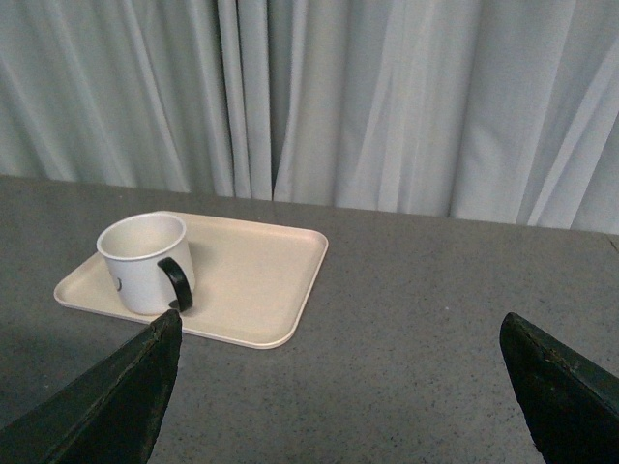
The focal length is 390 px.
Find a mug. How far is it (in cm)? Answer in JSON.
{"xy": [140, 275], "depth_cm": 40.1}
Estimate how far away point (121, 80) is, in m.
0.641
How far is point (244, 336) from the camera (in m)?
0.411
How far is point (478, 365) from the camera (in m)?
0.375
